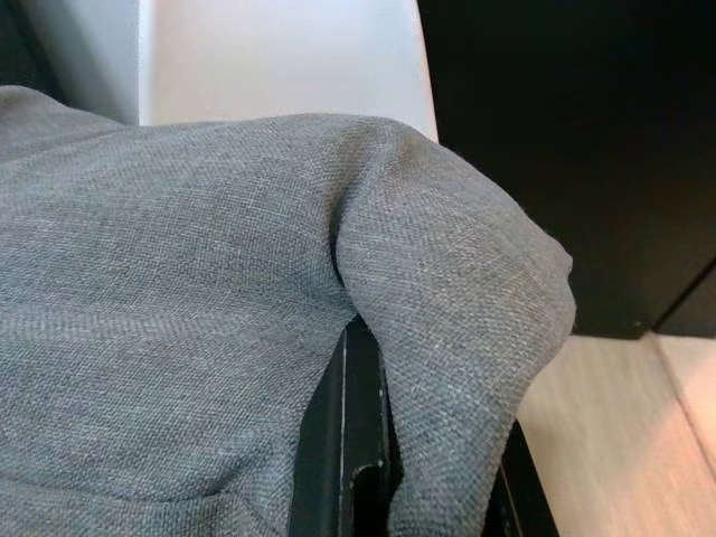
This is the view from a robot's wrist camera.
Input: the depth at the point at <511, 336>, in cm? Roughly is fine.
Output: 7 cm from the camera.
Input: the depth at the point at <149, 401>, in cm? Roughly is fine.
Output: 9 cm from the camera.
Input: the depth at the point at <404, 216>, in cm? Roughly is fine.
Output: 9 cm from the camera.
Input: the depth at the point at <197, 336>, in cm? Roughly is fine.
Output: 10 cm from the camera.
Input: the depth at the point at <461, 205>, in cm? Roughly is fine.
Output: 9 cm from the camera.
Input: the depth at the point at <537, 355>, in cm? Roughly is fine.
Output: 7 cm from the camera.
